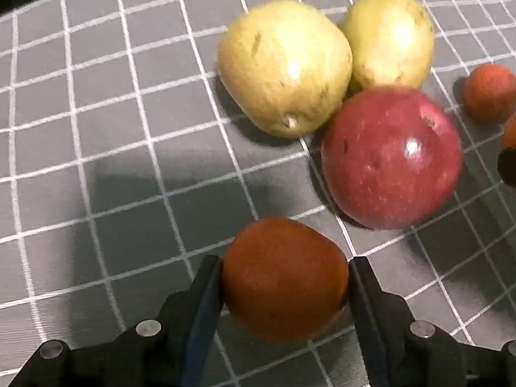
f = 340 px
Width across the small orange at (283, 278), please. [cm] Answer in JSON.
Answer: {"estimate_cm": 4.1}
depth from camera for the red apple at (391, 148)
[cm] Answer in JSON.
Answer: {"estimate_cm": 13.3}
Compute the norm of the vector from the red apple at (391, 148) to the small orange at (283, 278). [cm] Answer in JSON.
Answer: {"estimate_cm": 6.9}
